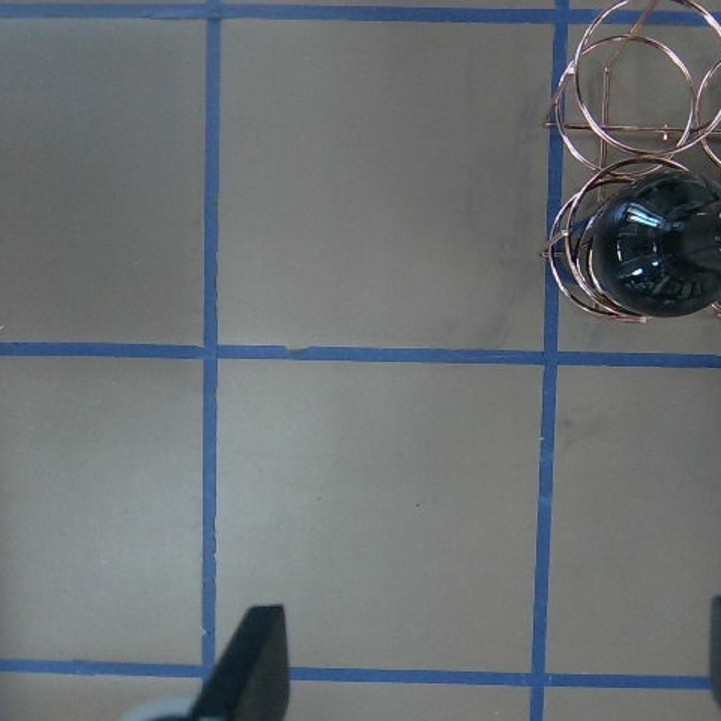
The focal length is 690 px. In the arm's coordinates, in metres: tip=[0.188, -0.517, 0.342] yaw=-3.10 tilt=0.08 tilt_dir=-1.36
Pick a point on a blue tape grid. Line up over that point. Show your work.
Blue tape grid: pixel (406, 353)
Where the gripper would land: (467, 435)
Gap right in the picture ~ -0.044 m
Gap up in the picture ~ 0.061 m
Picture right, in the arm's axes = (cos(yaw), sin(yaw)) = (cos(-3.10), sin(-3.10)) = (-0.999, -0.042)
Picture up, in the arm's axes = (-sin(yaw), cos(yaw)) = (0.042, -0.999)
Move = gap right * picture right + gap up * picture up = -0.044 * (-0.999, -0.042) + 0.061 * (0.042, -0.999) = (0.047, -0.059) m
New position = tip + move = (0.188, -0.517) + (0.047, -0.059) = (0.235, -0.576) m
Length of the move = sqrt(0.047**2 + (-0.059)**2) = 0.075 m
Lined up before moving (within 0.02 m)? 0.075 >= 0.02, so no
